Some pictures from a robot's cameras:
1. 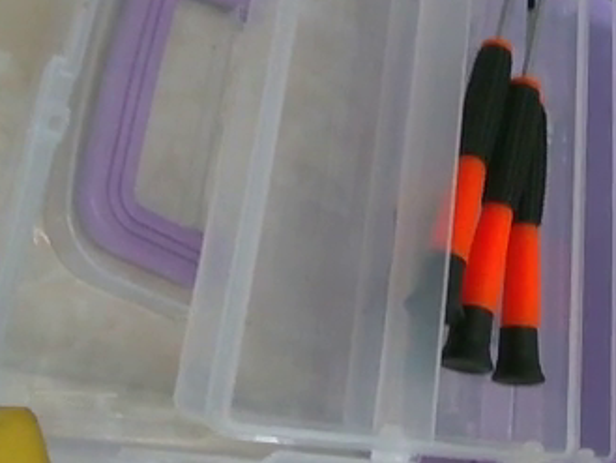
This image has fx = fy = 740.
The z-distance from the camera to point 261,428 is 0.15 metres.
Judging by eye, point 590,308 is 0.29 metres from the camera.
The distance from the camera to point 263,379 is 0.30 metres.
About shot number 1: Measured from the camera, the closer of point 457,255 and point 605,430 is point 457,255.
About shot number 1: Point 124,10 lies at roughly 0.27 metres from the camera.
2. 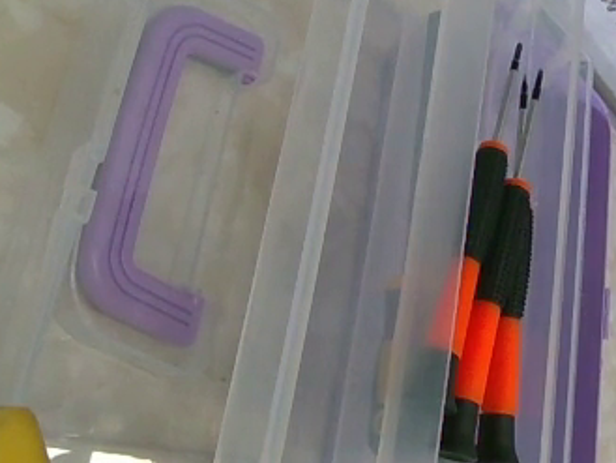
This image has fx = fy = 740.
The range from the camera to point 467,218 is 0.24 metres.
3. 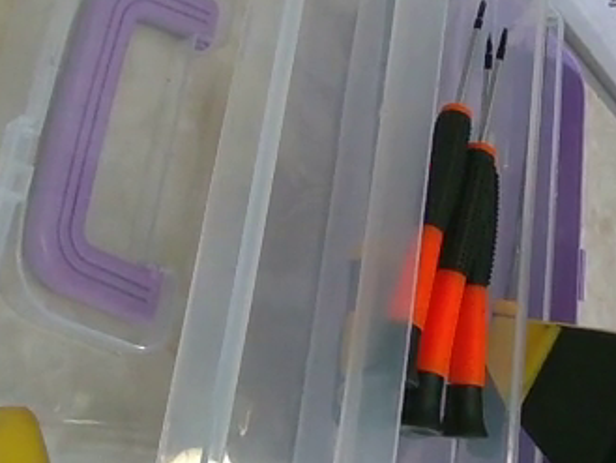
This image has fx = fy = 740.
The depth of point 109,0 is 0.28 metres.
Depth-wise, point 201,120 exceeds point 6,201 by 0.06 metres.
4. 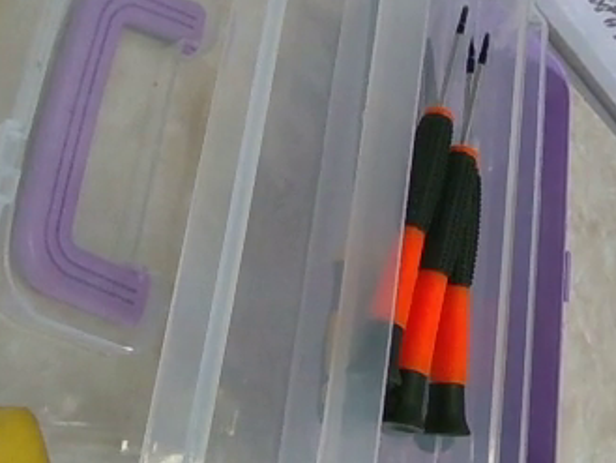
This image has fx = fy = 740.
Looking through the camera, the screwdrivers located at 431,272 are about 0.23 metres away.
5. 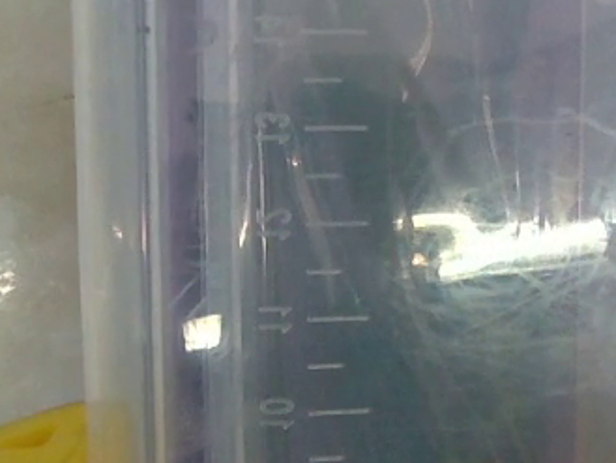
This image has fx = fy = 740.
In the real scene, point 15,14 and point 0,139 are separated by 0.03 metres, point to point.
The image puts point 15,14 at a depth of 0.19 metres.
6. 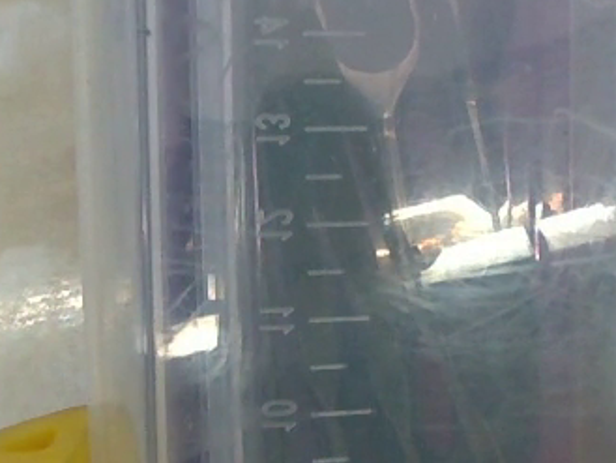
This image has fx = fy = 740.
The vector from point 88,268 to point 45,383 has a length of 0.03 metres.
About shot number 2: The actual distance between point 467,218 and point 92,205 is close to 0.13 metres.
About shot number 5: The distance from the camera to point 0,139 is 0.19 metres.
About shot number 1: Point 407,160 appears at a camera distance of 0.21 metres.
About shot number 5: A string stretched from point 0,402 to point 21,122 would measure 0.07 metres.
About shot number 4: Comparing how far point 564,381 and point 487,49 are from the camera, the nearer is point 487,49.
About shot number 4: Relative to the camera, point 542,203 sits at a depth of 0.43 metres.
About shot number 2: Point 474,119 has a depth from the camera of 0.23 metres.
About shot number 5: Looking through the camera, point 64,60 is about 0.19 metres away.
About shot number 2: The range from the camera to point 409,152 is 0.27 metres.
